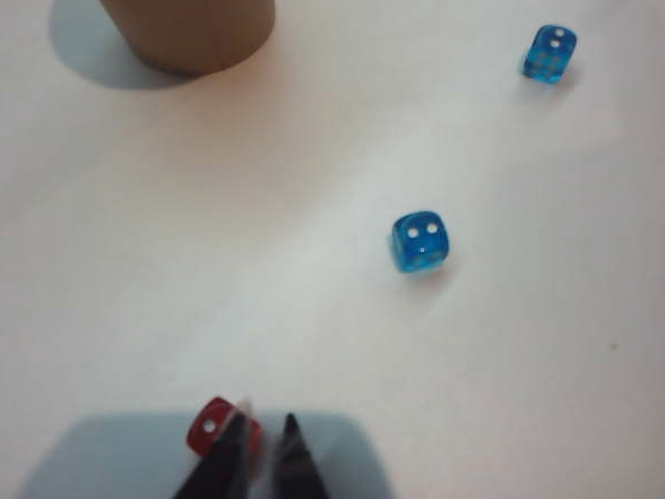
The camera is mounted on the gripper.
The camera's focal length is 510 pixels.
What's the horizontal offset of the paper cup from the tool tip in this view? Should be 1.0 inches left.
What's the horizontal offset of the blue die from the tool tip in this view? Should be 1.4 inches right.
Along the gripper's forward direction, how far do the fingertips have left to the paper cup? About 3.4 inches, forward only.
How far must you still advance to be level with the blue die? Around 1.6 inches forward.
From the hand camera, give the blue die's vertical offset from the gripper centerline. About 0.7 inches up.
